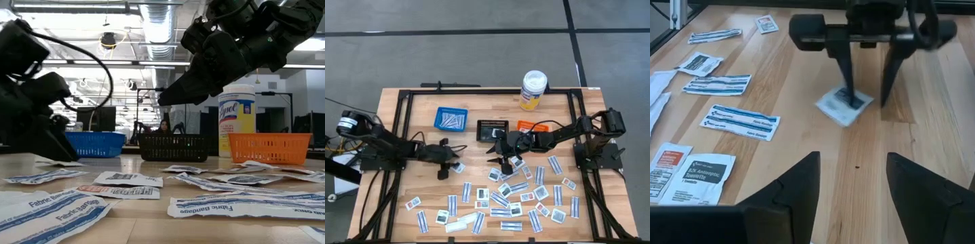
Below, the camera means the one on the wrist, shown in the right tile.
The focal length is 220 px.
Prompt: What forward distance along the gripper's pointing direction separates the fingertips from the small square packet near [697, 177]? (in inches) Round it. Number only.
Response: 3

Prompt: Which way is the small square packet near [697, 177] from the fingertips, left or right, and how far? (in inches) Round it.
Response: left by 6

